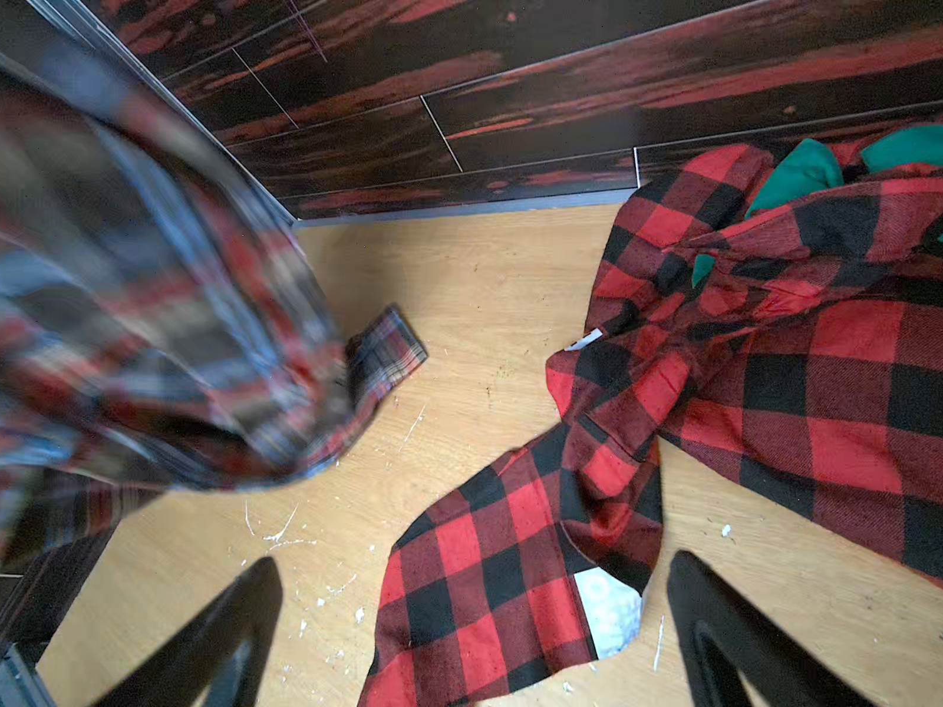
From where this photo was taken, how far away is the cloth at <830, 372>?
249 millimeters.
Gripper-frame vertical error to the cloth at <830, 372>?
Down 38 millimeters.
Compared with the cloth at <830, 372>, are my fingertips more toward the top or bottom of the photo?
Bottom.
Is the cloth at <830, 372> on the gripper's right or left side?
Right.
